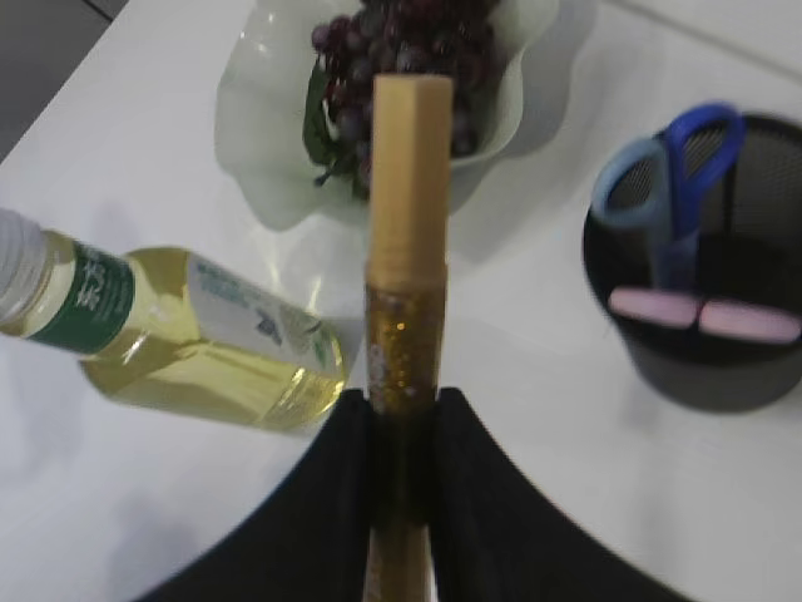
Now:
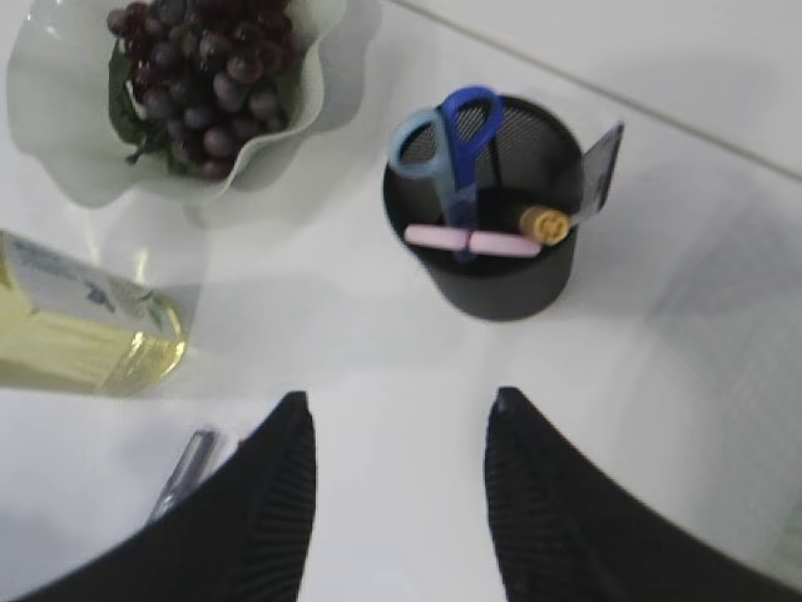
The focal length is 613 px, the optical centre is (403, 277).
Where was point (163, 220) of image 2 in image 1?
[339, 248]
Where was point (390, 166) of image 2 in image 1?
[593, 212]
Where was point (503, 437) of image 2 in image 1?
on the gripper
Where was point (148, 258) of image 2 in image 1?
[321, 287]
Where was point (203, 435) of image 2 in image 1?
hidden
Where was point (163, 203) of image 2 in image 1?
[340, 232]
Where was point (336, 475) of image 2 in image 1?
hidden
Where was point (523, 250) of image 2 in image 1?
[771, 334]
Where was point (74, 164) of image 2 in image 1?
[263, 190]
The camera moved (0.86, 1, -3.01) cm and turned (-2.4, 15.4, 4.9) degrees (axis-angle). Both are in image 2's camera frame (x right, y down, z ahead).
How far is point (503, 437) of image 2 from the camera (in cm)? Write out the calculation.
Match in image 1: it moves with the camera, so can't triangulate
Depth ~ 10.3 cm
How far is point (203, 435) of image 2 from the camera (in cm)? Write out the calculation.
Match in image 1: hidden, so can't triangulate
Depth ~ 34.2 cm
